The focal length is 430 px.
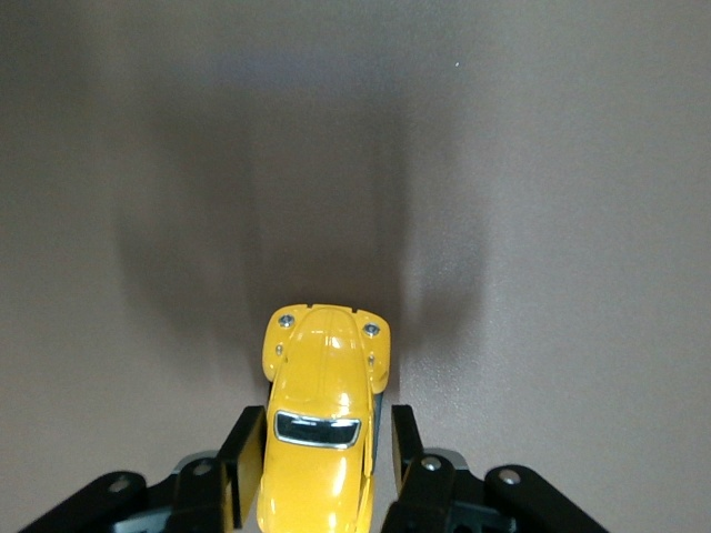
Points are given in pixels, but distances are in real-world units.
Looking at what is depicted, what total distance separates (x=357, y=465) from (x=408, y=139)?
11.6cm

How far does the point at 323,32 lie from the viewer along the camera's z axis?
0.502 feet

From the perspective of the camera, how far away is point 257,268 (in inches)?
6.74

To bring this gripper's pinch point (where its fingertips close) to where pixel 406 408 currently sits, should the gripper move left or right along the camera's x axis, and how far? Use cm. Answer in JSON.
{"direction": "right", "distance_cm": 2.8}

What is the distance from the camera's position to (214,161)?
16.4 cm

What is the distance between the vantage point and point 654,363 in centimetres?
16.9

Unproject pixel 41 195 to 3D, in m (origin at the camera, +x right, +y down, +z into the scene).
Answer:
(-0.127, -0.029, 0.170)

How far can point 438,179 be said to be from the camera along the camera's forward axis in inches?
6.34

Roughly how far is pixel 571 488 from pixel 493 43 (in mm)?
180

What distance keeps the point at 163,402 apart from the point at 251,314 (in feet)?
0.19

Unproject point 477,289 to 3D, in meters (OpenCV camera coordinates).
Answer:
(0.046, 0.008, 0.168)

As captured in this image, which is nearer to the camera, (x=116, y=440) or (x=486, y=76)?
(x=486, y=76)

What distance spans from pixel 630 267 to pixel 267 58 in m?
0.16

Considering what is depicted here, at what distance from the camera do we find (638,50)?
0.485 ft

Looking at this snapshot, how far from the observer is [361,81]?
15.6 cm

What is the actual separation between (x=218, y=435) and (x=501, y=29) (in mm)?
195

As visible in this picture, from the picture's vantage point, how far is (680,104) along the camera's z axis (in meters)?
0.15

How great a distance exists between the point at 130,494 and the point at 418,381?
108mm

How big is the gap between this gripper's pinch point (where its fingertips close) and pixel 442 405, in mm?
48

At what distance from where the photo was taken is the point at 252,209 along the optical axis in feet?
0.55

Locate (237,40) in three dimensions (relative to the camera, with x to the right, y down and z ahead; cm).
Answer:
(-4.4, -8.3, 15.5)

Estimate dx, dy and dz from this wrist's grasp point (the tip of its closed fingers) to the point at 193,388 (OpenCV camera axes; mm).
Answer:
(-59, -9, 18)
